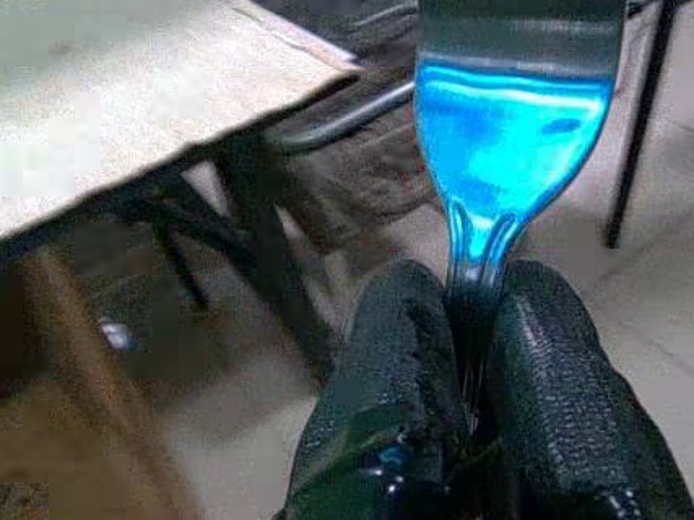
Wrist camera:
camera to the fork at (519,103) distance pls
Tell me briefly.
The depth is 10 centimeters.

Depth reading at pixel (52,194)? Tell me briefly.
Approximately 31 centimeters.

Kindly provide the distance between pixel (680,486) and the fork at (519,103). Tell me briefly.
Looks like 7 centimeters.

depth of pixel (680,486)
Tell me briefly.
Looks like 6 centimeters.

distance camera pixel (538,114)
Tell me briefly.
Roughly 10 centimeters.

